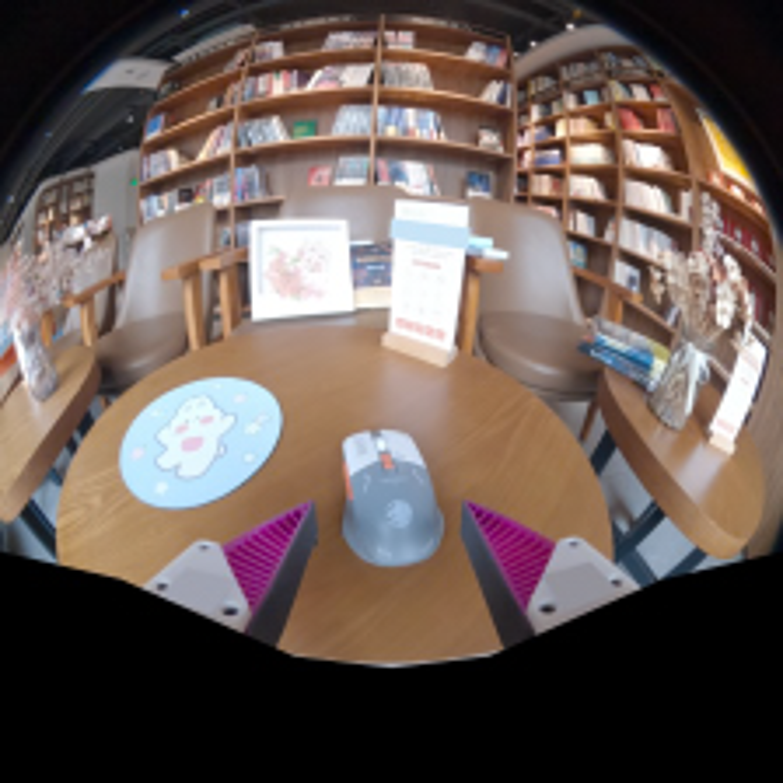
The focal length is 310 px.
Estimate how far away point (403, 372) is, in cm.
39.6
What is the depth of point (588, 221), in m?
1.989
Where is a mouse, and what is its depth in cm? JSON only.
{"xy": [393, 515], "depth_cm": 18.2}
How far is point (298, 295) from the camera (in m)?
0.777
